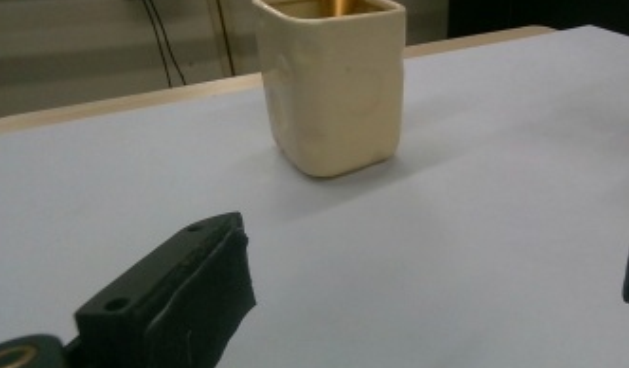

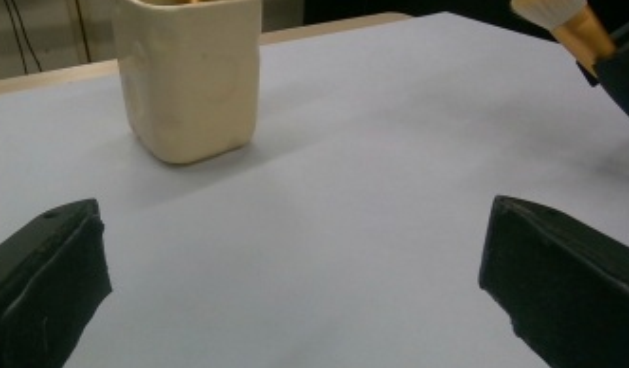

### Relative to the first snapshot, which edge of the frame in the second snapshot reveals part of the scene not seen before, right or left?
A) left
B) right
B

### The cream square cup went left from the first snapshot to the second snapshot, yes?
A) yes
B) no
A

